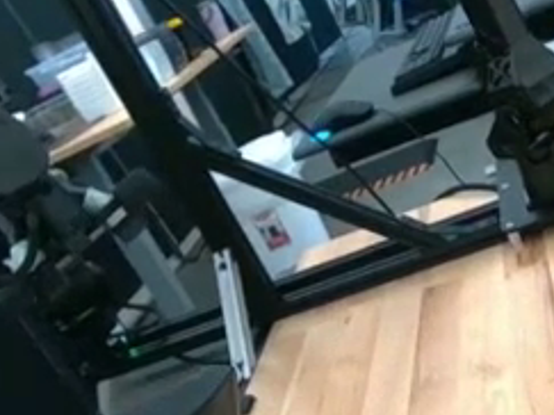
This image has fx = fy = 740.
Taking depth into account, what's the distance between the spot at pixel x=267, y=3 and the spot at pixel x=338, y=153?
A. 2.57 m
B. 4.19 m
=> B
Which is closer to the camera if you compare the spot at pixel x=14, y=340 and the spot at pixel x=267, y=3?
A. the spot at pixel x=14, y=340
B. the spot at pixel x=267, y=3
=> A
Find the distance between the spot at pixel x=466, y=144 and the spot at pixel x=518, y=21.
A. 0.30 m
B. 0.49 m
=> B
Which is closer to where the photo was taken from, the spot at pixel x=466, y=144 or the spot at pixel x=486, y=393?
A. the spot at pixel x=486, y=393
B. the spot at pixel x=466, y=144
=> A
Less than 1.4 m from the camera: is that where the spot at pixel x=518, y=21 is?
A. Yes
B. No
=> A
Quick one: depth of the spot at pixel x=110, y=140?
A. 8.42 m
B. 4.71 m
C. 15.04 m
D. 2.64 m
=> D
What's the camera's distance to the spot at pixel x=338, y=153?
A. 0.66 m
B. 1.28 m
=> B
